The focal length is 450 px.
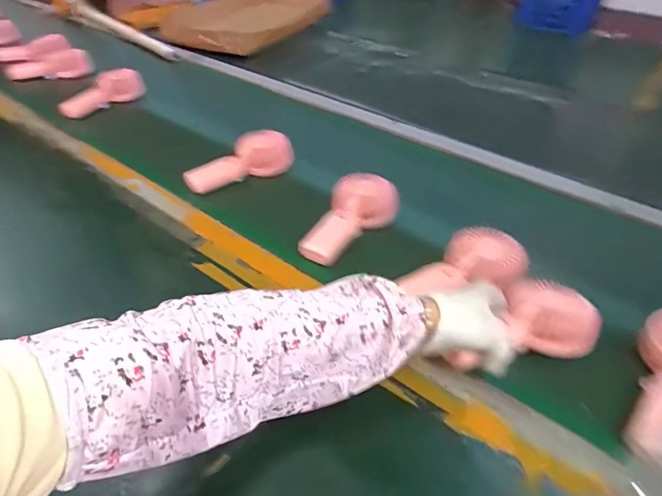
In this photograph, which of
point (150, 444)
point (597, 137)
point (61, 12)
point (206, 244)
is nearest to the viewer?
point (150, 444)

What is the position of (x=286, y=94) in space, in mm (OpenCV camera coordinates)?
(-102, -343, 1014)

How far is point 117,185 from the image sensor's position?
2.291 feet

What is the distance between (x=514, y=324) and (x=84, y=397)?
1.413 feet

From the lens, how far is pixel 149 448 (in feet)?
0.949

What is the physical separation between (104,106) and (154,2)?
561mm

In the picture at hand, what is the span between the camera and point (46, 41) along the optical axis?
1.082m

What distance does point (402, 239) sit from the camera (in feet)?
2.372

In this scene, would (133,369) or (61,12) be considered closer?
(133,369)

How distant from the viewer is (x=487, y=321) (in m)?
0.442

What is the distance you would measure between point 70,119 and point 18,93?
287 millimetres

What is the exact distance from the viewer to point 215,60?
1156mm

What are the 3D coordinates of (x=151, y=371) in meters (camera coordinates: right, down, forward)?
(-0.115, 0.080, 0.277)

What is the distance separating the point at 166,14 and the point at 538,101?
1054mm

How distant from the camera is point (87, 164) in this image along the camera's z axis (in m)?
0.747

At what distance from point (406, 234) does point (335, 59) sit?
2.096 feet

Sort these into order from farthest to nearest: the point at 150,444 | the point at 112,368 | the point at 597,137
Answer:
1. the point at 597,137
2. the point at 150,444
3. the point at 112,368

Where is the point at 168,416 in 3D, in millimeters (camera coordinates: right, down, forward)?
(-110, 114, 293)

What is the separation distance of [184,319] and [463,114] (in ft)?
3.119

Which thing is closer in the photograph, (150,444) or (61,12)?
(150,444)

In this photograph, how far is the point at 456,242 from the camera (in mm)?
616

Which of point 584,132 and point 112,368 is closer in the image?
point 112,368

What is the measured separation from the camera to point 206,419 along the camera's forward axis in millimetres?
336
